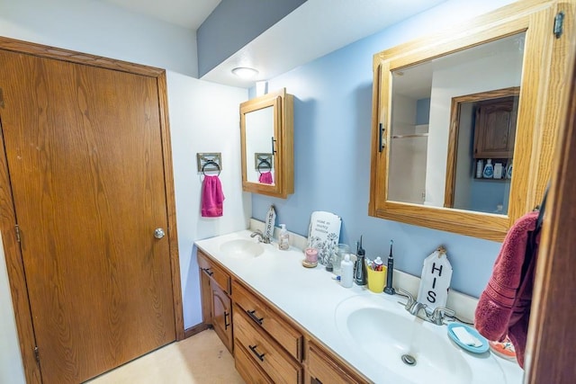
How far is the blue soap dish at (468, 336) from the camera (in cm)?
85.4
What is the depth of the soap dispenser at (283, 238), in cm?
174.8
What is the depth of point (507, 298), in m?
0.492
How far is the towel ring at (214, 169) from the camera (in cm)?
192.7
